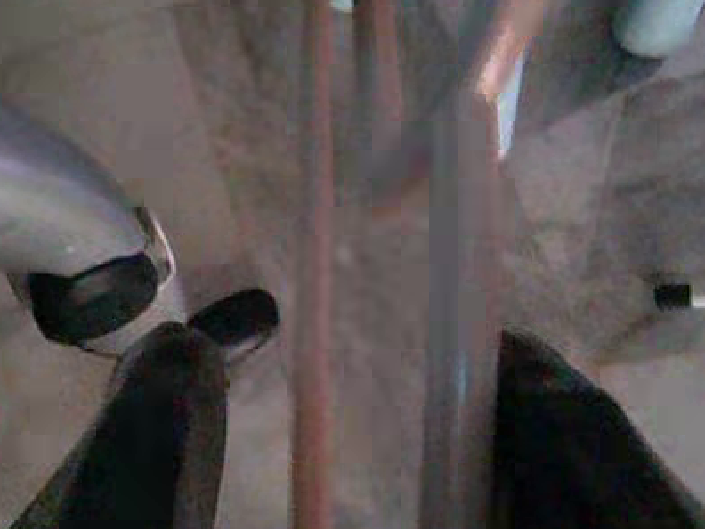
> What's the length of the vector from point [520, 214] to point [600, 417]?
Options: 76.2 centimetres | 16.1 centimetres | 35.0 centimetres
76.2 centimetres
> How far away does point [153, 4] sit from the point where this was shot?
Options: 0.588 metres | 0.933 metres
0.933 metres
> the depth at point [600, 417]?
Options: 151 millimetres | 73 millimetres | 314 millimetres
73 millimetres
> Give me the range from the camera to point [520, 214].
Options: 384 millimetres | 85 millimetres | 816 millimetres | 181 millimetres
816 millimetres
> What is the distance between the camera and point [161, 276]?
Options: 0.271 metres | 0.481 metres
0.481 metres
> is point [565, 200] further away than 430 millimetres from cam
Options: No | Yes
Yes
